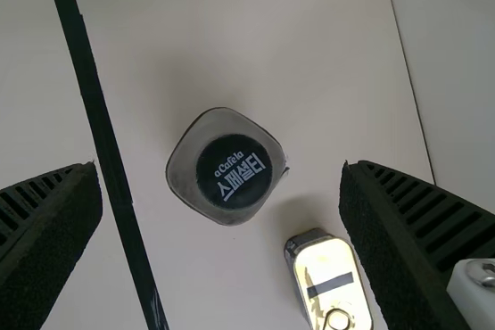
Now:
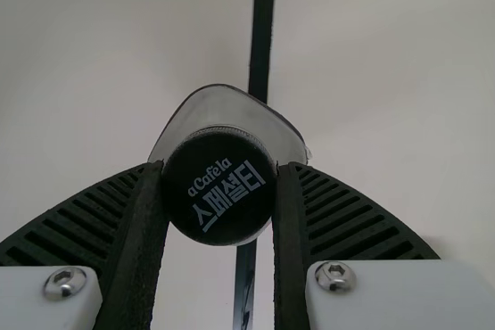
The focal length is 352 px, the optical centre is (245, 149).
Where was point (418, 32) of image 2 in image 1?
[231, 13]
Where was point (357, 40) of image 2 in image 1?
[176, 38]
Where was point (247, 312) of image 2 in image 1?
[162, 325]
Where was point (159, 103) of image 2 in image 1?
[1, 161]
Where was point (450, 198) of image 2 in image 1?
[309, 154]
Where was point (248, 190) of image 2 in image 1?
moved
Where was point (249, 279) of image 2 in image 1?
[152, 295]
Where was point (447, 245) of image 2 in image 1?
[320, 197]
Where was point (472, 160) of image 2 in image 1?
[317, 114]
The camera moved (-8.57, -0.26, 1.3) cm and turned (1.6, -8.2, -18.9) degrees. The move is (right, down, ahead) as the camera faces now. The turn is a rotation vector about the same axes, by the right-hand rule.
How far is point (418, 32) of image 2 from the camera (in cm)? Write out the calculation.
In image 1: (231, 13)
Lens distortion: small
With the camera's turn undone = (231, 13) rotated by (-1.6, 8.2, 18.9) degrees = (324, 33)
Disparity in x = 324 − 418 = -94 px
Pixels from centre = 324 − 245 = 79 px
Depth = (focal length × move right − pixels from centre × move ahead) / disparity = (352 × (-8.57) − 79 × 1.3) / (-94) = (-3016.64 − 102.7) / (-94) = -3119.34 / (-94) = 33.2 cm
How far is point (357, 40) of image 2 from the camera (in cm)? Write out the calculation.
In image 1: (176, 38)
Lens distortion: small
With the camera's turn undone = (176, 38) rotated by (-1.6, 8.2, 18.9) degrees = (264, 42)
Disparity in x = 264 − 357 = -93 px
Pixels from centre = 264 − 245 = 19 px
Depth = (focal length × move right − pixels from centre × move ahead) / disparity = (352 × (-8.57) − 19 × 1.3) / (-93) = (-3016.64 − 24.7) / (-93) = -3041.34 / (-93) = 32.7 cm
